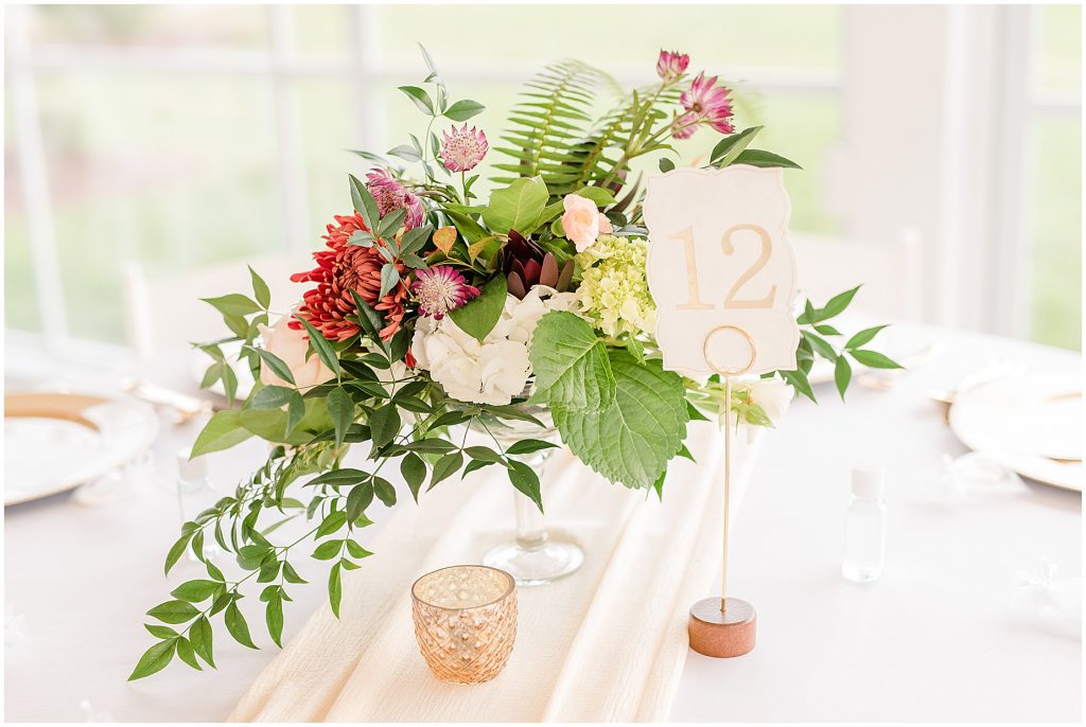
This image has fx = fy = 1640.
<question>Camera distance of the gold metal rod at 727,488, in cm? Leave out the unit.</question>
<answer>118.1</answer>
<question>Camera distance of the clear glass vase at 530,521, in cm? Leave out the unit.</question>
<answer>130.7</answer>
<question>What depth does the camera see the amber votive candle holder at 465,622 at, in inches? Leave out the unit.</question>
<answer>43.7</answer>
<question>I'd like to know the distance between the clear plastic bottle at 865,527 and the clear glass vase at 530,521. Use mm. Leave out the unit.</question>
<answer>262</answer>
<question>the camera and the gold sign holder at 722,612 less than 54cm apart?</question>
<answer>No.</answer>
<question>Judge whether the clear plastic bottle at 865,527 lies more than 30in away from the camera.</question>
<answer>Yes.</answer>
